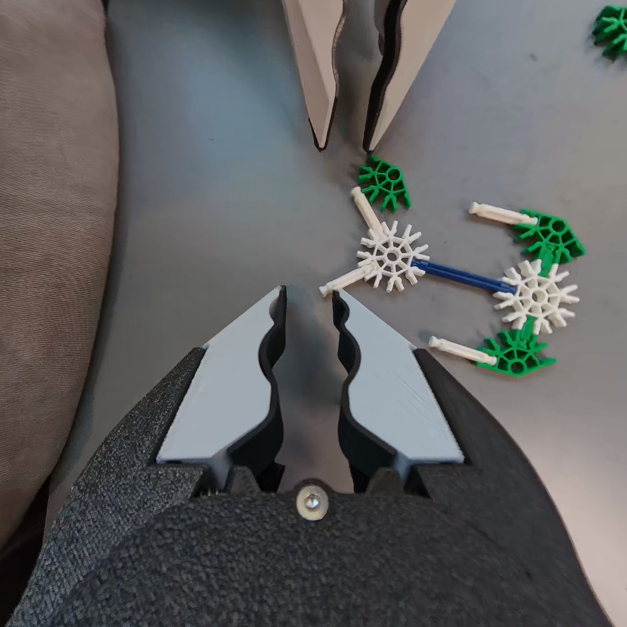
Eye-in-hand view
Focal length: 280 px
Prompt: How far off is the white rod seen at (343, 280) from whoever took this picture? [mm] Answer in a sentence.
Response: The range from the camera to the white rod seen at (343, 280) is 155 mm.

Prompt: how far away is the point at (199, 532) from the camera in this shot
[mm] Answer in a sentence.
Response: Relative to the camera, the point at (199, 532) sits at a depth of 46 mm.

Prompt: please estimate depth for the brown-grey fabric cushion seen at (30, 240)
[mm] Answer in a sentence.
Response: Seen from the camera, the brown-grey fabric cushion seen at (30, 240) lies at a depth of 131 mm.

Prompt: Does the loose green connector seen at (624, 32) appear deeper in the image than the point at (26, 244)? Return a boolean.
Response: True

